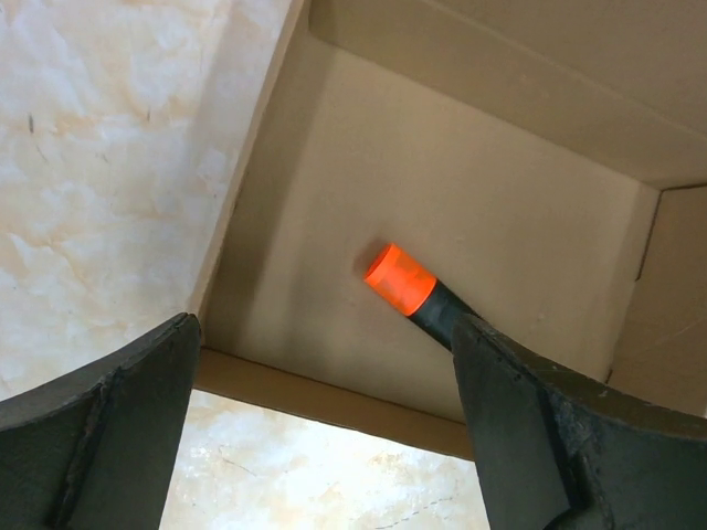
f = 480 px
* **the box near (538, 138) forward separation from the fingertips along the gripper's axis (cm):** 16.1
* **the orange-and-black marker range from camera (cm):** 25.4
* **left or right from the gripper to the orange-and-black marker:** right
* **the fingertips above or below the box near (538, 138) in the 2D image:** below
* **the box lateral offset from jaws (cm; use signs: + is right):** 12.9
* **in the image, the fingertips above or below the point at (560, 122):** below
